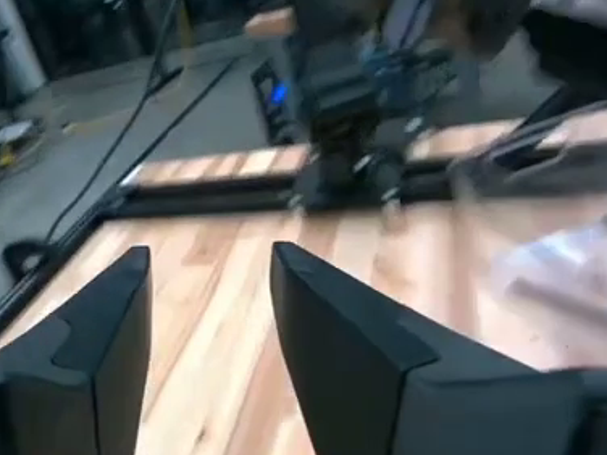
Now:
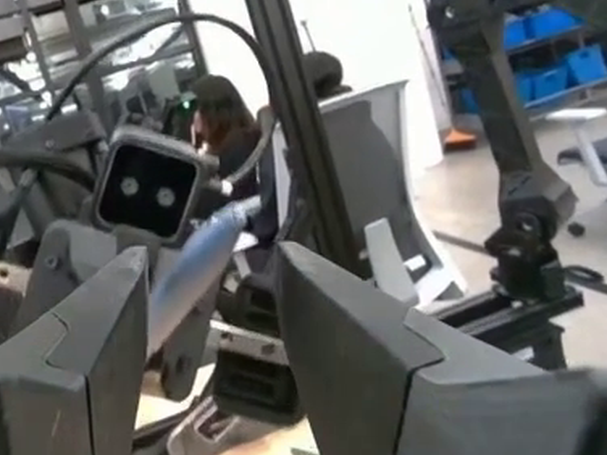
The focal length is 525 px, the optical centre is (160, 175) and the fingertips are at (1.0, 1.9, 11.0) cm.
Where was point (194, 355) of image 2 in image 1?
[514, 11]
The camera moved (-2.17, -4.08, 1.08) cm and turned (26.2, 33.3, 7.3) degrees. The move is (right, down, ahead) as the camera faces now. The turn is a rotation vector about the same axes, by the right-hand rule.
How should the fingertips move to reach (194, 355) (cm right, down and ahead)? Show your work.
Match in image 1: (514, 11)
Lens distortion: small
Without the rotation = (514, 11) rotated by (-26.2, -33.3, -7.3) degrees = (153, 251)
Disparity in y = 251 − 355 = -104 px
Pixels from centre = 251 − 175 = 76 px
Depth = (focal length × move down − pixels from centre × move ahead) / disparity = (525 × (-4.08) − 76 × 1.08) / (-104) = (-2142 − 82.08) / (-104) = -2224.08 / (-104) = 21.4 cm
Right of the camera = (x − centre x) × depth / focal length = (194 − 160) × 21.4 / 525 = 1.4 cm
Down from the camera = (y − centre y) × depth / focal length = (355 − 175) × 21.4 / 525 = 7.3 cm
From the fingertips = (right, down, depth) − fingertips = (1.4, 7.3, 21.4) − (1.0, 1.9, 11.0) = (0.4, 5.4, 10.4) cm
If I closed now, would that point be between the fingertips? no
